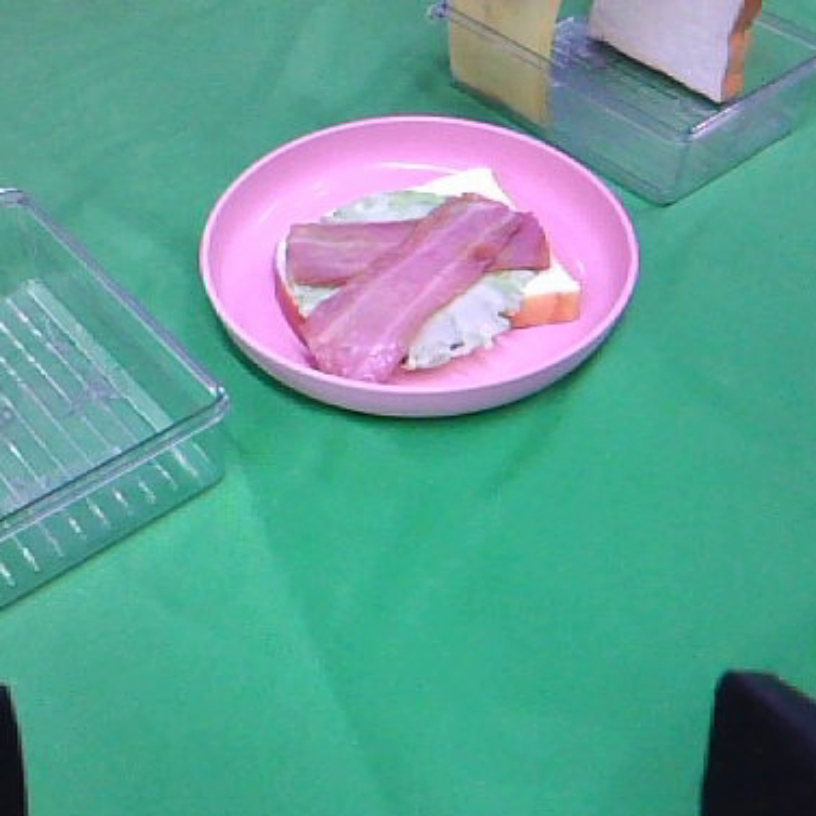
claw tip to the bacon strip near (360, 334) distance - 377mm
